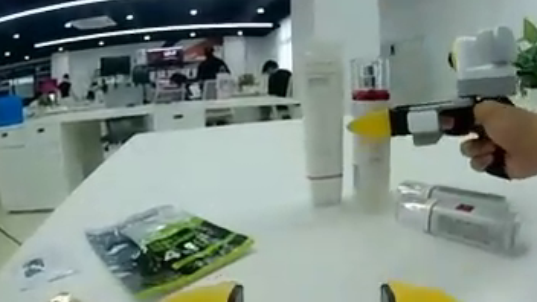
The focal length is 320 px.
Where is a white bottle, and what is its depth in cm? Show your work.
Position in the image: (325, 93)
Endpoints: (303, 123), (343, 124)
Apparent size = sqrt((343 - 303)**2 + (124 - 123)**2) = 40 px
Real size ~ 4.4 cm
Depth = focal length * real size / apparent size = 320 * 4.4 / 40 = 35.2 cm
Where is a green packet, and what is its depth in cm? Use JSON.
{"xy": [162, 249], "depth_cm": 25.4}
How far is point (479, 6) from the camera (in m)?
2.522
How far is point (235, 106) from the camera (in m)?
2.669
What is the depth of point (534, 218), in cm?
27.2
